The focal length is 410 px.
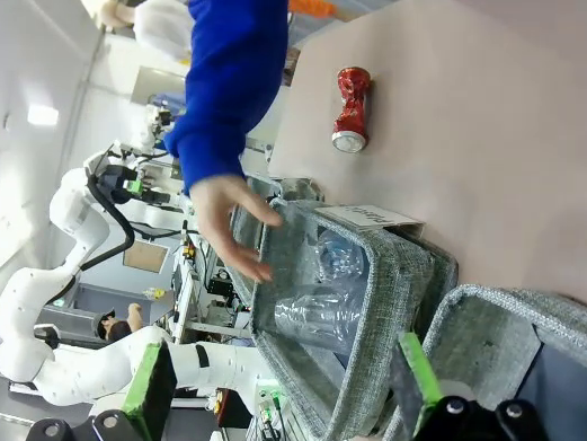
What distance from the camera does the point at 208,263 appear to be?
95.41 inches

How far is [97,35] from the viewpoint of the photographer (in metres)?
4.893

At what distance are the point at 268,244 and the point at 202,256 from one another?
6.232ft

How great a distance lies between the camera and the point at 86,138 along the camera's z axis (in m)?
4.966

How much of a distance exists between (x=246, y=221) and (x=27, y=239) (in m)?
3.944

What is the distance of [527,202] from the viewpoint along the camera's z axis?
0.309 meters

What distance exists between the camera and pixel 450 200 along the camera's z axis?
40.5 cm

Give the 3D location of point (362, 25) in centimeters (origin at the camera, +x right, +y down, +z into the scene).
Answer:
(12.8, -35.6, 68.7)

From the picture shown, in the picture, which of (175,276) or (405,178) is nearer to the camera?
(405,178)

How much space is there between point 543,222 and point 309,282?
0.398 m

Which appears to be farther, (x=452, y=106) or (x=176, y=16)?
(x=176, y=16)

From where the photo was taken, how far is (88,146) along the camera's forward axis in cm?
498.5

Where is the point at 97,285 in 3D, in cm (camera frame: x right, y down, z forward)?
(-281.3, 92.6, 538.0)

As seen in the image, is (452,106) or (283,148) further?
(283,148)

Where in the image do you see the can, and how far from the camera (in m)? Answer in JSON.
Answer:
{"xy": [350, 109], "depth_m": 0.590}

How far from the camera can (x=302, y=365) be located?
540 mm

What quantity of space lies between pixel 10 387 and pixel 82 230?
3269 mm

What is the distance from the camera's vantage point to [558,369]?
0.236 meters
